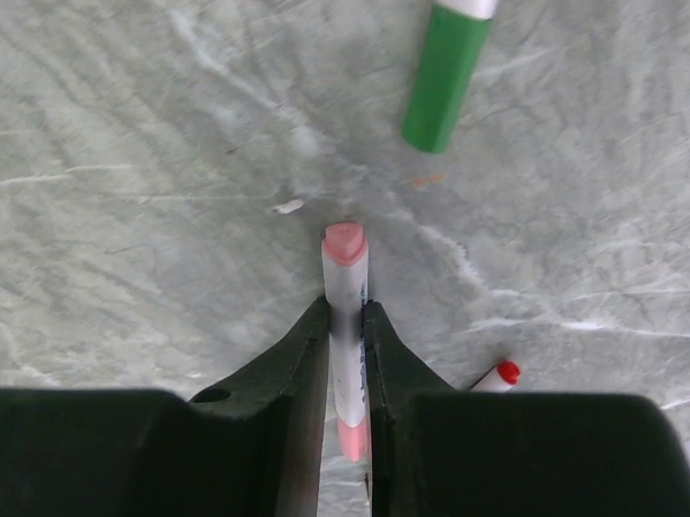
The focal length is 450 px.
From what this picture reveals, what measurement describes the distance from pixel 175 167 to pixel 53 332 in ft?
0.240

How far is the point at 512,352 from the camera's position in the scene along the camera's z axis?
7.14 inches

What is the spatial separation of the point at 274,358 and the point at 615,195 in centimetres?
11.3

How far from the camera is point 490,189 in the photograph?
128 millimetres

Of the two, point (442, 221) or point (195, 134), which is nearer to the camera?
point (195, 134)

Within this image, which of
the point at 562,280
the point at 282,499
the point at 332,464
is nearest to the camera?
the point at 282,499

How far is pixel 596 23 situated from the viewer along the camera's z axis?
0.101 metres

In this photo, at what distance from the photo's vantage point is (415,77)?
105mm

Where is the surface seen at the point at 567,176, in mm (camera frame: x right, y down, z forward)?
(64, -24, 128)

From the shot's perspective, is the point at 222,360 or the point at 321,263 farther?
the point at 222,360

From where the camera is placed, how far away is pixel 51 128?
0.103 m

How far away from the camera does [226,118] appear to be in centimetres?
10.6

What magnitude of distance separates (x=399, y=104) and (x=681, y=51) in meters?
0.072

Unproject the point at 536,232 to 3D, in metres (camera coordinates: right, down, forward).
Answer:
(0.060, -0.008, 0.141)

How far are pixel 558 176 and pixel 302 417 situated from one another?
97mm

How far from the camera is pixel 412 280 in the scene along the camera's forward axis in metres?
0.148

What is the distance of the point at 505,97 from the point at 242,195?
71 millimetres

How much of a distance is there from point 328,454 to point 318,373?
0.421 ft

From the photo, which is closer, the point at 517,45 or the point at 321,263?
the point at 517,45

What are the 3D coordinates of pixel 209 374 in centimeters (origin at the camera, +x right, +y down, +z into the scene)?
(-4.9, 4.2, 16.6)

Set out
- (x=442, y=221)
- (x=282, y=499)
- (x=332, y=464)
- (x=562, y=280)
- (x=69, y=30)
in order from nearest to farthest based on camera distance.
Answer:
(x=282, y=499) < (x=69, y=30) < (x=442, y=221) < (x=562, y=280) < (x=332, y=464)

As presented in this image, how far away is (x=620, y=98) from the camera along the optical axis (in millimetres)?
114

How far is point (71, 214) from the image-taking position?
117mm
